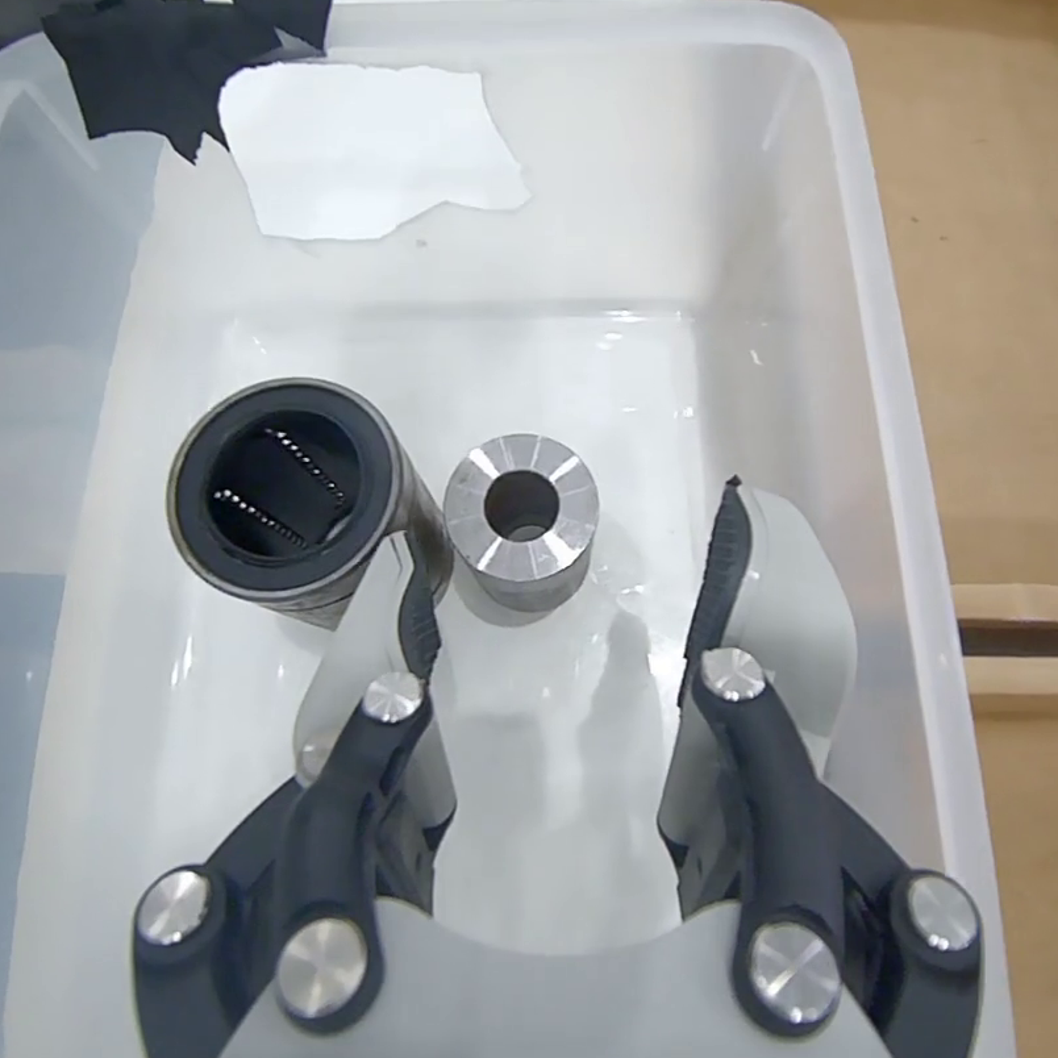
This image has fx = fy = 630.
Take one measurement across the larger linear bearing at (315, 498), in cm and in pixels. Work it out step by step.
True size ≈ 5.2 cm
Opposite edges: (175, 539), (413, 471)
Apparent size = sqrt((413 - 175)^2 + (539 - 471)^2) = 248 px
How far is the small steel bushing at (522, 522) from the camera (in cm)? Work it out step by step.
True size ≈ 3.7 cm
Opposite edges: (445, 522), (598, 522)
Apparent size = 598 - 445 = 153 px
Distance from the camera = focal length * true size / apparent size = 630 * 3.7 / 153 = 15.2 cm
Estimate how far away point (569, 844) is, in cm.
18.4
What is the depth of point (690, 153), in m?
0.167
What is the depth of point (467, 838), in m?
0.183
